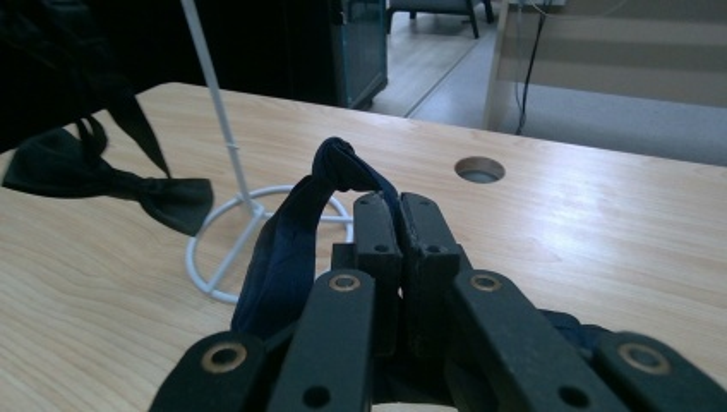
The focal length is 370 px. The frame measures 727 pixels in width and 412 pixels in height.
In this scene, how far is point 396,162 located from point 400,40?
2.954 meters

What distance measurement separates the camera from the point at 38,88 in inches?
39.46

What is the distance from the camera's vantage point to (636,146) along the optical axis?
5.347 feet

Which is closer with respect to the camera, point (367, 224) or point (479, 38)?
point (367, 224)

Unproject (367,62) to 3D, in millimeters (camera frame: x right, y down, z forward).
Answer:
(25, -723, 1886)

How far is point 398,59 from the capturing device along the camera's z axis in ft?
8.791

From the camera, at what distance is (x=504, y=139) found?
1.387ft

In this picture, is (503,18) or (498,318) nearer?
(498,318)

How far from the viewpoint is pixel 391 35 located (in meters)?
3.170

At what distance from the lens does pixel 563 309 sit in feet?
0.801

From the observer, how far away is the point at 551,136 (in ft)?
5.734

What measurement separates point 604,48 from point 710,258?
3.970 feet

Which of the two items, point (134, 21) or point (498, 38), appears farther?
point (498, 38)

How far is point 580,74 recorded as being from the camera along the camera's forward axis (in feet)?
4.205

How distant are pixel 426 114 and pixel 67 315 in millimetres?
1867

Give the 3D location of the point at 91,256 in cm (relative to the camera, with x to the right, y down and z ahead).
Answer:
(-22.7, 4.3, 30.9)

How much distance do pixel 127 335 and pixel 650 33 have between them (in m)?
1.502
